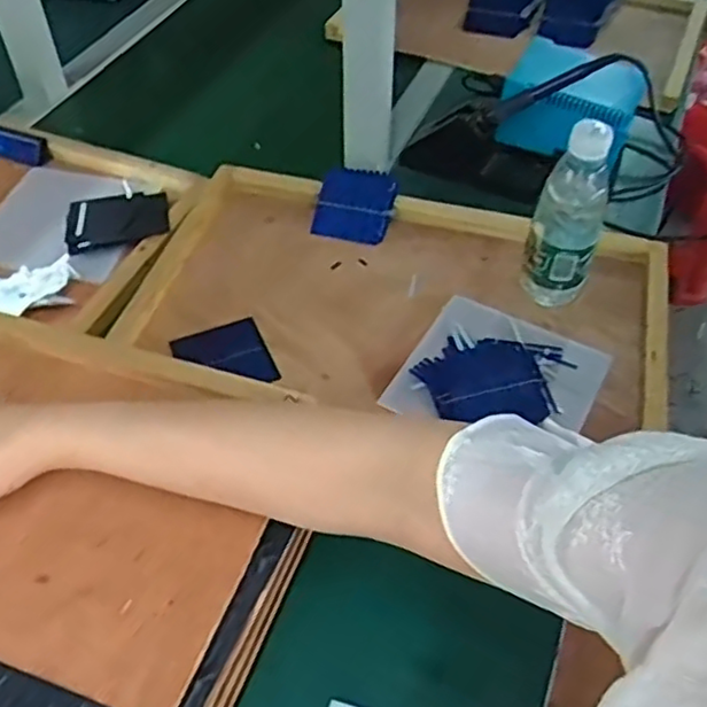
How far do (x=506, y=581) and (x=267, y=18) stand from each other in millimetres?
1055

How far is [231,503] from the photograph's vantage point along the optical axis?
1.482 feet

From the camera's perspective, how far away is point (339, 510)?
419 millimetres

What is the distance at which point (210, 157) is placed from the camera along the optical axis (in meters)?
1.410

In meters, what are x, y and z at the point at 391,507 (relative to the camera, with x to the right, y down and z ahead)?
(0.021, 0.084, 0.410)

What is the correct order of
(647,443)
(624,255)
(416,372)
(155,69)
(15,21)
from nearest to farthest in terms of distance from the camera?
1. (647,443)
2. (416,372)
3. (624,255)
4. (15,21)
5. (155,69)

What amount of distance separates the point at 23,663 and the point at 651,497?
34.3 centimetres

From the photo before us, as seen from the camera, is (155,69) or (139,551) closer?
(139,551)

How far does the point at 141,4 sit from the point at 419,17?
1.457ft

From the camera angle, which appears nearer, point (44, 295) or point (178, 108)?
point (44, 295)

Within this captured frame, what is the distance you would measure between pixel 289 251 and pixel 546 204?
0.850 feet

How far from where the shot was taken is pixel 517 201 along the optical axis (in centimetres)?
80.6

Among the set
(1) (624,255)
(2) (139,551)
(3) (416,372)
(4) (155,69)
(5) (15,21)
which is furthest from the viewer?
(4) (155,69)

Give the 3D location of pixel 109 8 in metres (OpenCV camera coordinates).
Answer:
(-0.376, -0.532, 1.165)

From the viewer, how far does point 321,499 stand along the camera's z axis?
1.367 feet

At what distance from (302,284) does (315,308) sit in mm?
39

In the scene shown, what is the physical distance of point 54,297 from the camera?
0.698m

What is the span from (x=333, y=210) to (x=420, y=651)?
17.46 inches

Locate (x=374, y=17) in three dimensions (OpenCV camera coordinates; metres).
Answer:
(0.020, -0.309, 0.694)

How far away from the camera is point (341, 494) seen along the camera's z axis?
0.411m

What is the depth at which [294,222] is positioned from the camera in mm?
777

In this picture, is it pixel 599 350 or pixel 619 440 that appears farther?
pixel 599 350

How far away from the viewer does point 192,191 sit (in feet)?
2.618
